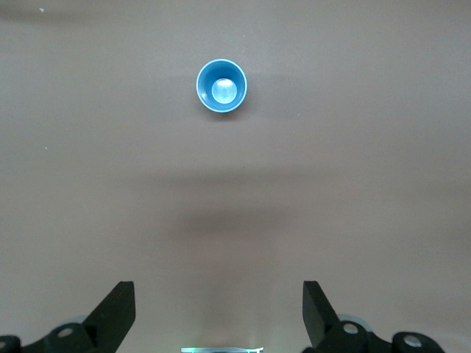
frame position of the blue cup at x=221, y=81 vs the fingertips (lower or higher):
higher
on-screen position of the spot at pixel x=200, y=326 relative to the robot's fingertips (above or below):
below
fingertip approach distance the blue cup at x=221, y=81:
15.1 inches
